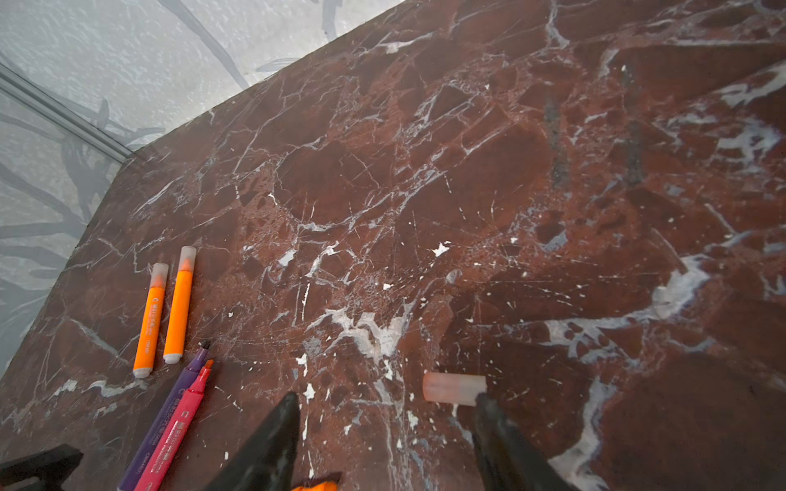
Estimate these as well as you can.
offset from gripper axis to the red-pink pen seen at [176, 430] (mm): left by 172, then down by 146
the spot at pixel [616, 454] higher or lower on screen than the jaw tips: lower
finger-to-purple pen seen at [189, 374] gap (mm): 243
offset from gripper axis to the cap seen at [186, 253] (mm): left by 239, then down by 72
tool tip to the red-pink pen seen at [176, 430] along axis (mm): 83
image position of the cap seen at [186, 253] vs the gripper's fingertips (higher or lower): higher
